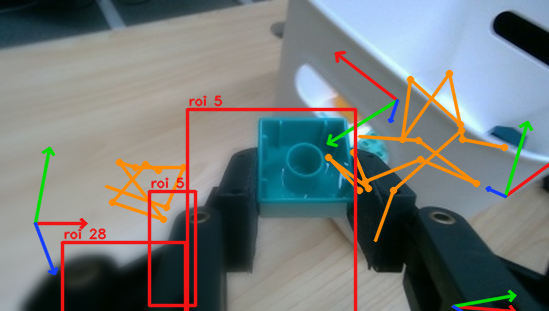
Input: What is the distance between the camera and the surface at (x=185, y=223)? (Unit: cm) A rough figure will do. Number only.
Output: 7
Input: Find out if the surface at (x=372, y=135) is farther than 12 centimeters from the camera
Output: yes
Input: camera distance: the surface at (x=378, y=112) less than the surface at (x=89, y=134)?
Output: yes
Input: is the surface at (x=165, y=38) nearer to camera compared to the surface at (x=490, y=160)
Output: no
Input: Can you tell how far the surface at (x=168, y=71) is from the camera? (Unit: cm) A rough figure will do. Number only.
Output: 32
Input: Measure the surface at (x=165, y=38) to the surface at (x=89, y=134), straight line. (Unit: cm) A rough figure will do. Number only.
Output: 17
